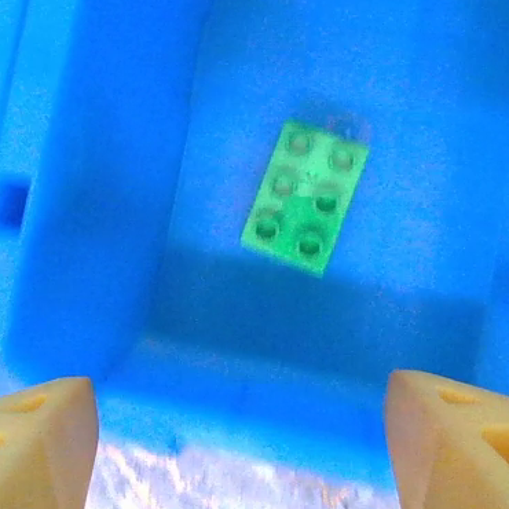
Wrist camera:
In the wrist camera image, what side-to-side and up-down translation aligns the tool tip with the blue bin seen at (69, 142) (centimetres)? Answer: left by 3.7 cm; up by 3.2 cm
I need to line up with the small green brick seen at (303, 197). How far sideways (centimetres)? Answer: right by 2.3 cm
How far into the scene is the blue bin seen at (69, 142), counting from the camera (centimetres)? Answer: 11.8 cm
